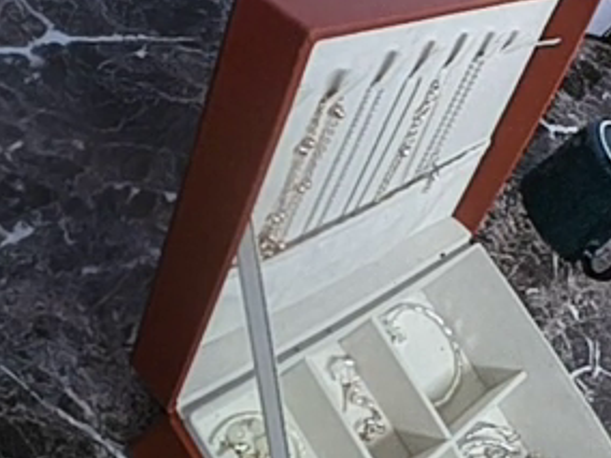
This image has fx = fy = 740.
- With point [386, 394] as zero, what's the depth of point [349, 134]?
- around -12.8 centimetres
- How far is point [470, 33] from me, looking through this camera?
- around 29.3 centimetres
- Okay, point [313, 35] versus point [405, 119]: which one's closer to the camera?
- point [313, 35]
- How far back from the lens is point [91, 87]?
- around 42.6 centimetres
